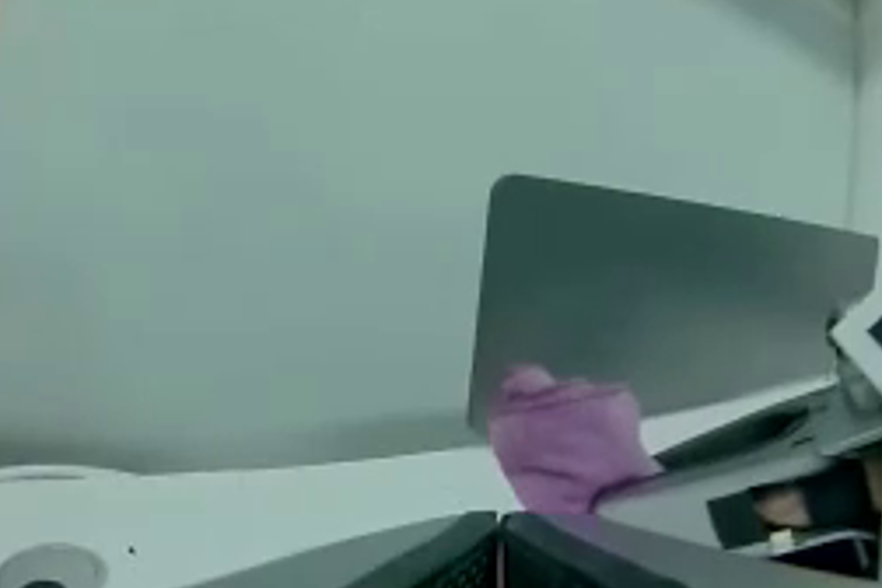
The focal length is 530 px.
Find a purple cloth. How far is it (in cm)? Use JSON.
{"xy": [568, 439], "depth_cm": 21.2}
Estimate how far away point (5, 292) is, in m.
0.459
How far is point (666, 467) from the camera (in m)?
0.218
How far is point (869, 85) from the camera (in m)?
1.200
